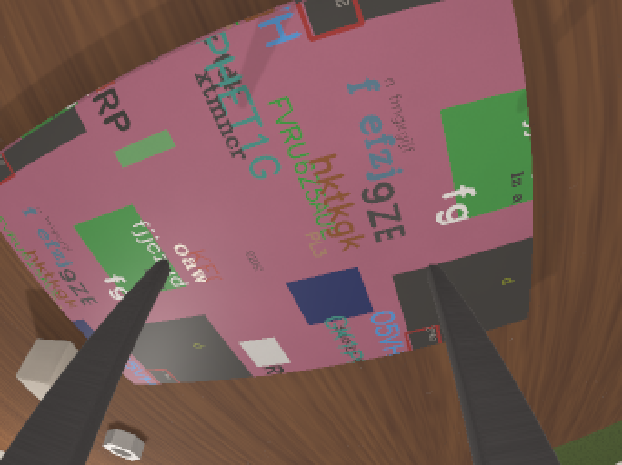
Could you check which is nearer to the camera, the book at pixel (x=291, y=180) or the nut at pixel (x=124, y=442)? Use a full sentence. When the book at pixel (x=291, y=180) and the nut at pixel (x=124, y=442) are compared by distance to the camera, the closer is the book.
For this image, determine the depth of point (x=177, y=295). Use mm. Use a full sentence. Seen from the camera, point (x=177, y=295) lies at a depth of 153 mm.
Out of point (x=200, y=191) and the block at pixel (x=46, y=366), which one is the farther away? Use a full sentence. Of point (x=200, y=191) and the block at pixel (x=46, y=366), the one farther from the camera is the block at pixel (x=46, y=366).
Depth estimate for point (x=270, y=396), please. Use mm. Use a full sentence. Point (x=270, y=396) lies at roughly 221 mm from the camera.
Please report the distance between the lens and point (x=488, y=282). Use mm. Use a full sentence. Measured from the camera, point (x=488, y=282) is 142 mm away.
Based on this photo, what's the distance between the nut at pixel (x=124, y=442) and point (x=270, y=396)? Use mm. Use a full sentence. The actual distance between the nut at pixel (x=124, y=442) and point (x=270, y=396) is close to 175 mm.
